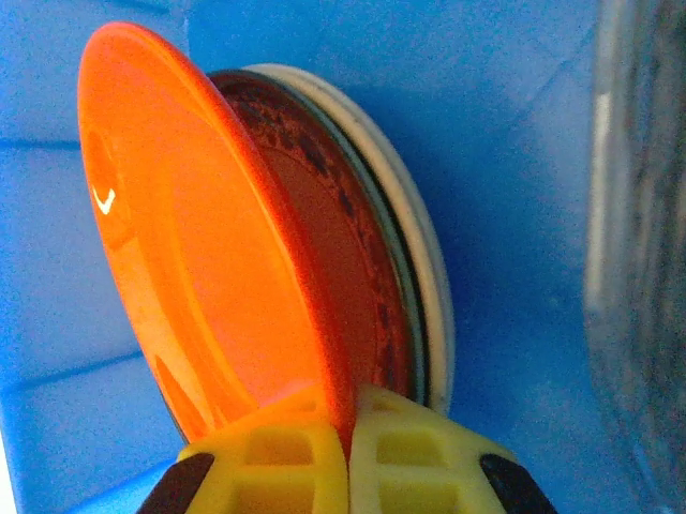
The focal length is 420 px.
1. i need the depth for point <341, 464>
6.2 cm
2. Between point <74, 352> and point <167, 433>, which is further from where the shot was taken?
Point <167, 433>
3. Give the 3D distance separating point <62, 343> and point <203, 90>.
14.8 cm
